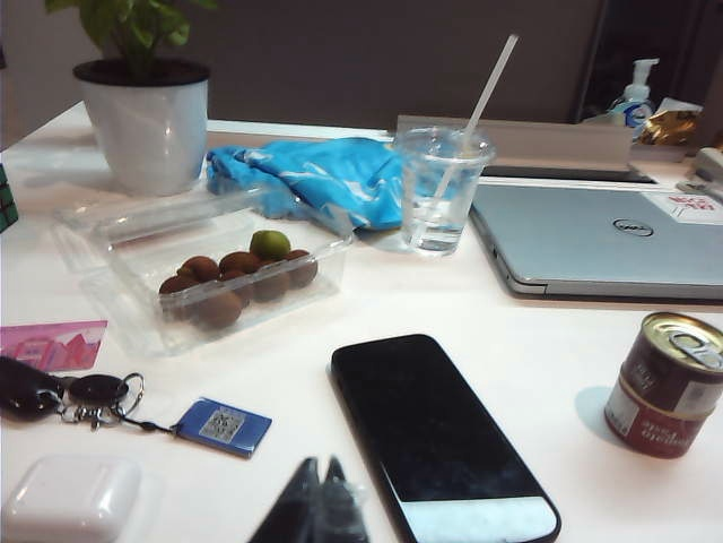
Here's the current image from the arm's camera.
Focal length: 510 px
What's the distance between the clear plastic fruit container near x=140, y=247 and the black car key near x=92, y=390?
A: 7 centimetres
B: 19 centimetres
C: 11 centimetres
B
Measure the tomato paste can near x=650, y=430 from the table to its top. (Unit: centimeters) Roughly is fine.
3 centimetres
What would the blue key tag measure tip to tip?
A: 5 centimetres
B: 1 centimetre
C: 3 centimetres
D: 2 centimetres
A
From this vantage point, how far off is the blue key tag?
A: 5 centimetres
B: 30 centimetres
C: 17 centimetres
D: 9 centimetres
B
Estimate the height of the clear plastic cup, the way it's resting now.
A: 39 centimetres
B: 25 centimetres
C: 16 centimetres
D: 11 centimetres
D
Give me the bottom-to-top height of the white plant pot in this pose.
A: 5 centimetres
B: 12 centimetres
B
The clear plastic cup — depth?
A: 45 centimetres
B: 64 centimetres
A
